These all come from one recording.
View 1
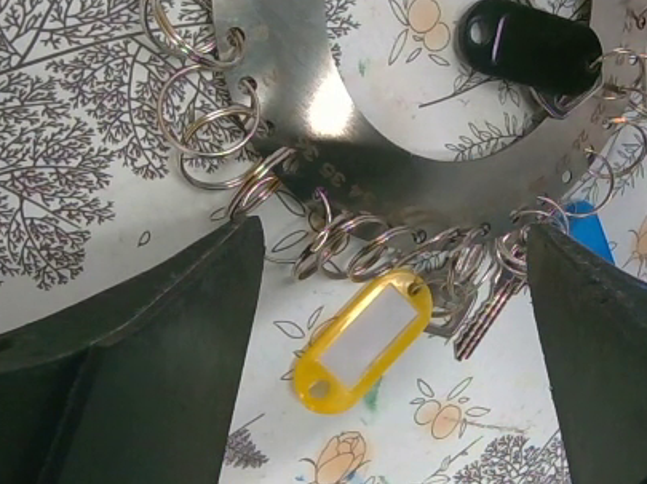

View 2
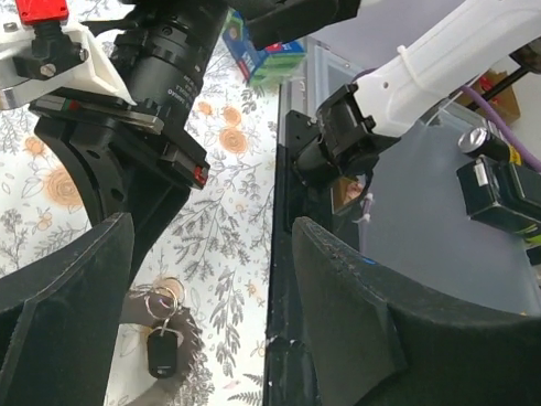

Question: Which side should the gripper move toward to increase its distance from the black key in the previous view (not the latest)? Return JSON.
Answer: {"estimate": "left"}

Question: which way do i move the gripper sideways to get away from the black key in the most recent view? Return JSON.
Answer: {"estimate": "right"}

